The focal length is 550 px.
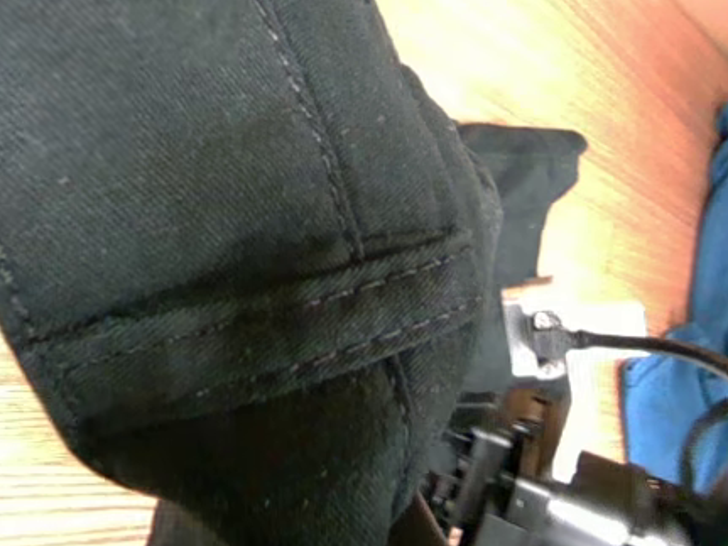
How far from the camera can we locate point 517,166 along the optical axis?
456 millimetres

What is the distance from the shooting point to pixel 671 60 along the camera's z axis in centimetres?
63.6

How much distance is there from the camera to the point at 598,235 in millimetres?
548

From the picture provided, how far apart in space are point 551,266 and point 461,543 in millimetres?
321

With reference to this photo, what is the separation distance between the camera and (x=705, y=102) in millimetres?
701

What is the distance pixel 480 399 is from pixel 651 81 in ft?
1.692

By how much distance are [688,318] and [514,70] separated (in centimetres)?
42.4

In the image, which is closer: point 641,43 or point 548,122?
point 548,122

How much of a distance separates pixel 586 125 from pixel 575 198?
74 mm

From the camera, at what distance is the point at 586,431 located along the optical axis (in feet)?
1.800

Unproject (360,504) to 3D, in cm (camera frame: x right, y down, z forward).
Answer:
(0.0, 3.0, 7.2)

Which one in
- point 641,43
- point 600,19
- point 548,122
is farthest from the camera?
point 641,43

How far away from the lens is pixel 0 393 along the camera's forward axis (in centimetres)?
23.7

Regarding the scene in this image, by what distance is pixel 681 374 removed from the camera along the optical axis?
2.116 ft

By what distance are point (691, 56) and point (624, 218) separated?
0.261 meters

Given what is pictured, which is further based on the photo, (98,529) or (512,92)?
(512,92)

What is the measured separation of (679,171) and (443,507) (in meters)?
0.587

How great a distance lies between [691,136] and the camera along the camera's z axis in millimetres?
676

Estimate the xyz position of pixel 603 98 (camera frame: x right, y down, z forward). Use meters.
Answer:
(0.238, -0.173, 0.546)

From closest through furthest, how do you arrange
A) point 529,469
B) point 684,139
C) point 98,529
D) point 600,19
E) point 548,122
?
1. point 529,469
2. point 98,529
3. point 548,122
4. point 600,19
5. point 684,139

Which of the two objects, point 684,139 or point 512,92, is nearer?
point 512,92

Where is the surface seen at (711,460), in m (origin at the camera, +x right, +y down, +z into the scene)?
(0.382, 0.206, 0.609)

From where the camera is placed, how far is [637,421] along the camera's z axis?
1.957 ft
